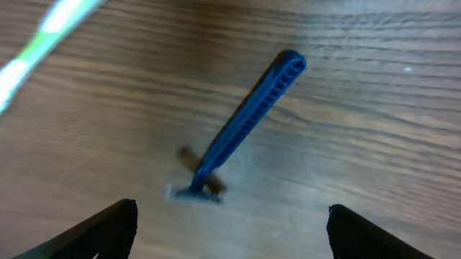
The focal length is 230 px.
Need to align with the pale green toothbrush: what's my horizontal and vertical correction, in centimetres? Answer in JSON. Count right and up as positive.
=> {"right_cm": -8.7, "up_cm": 7.5}
